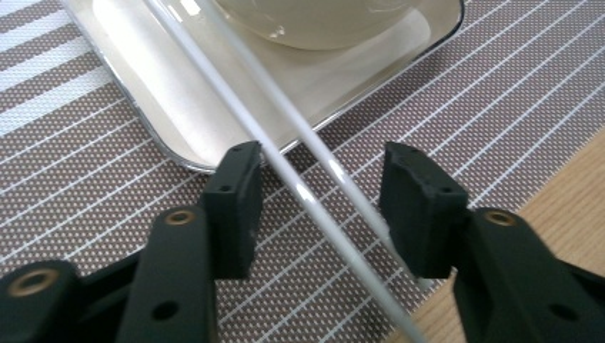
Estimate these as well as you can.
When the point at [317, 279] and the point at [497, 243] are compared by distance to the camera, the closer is the point at [497, 243].
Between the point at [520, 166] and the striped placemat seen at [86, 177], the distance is 7 inches.
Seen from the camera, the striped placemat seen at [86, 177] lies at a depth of 5 inches.
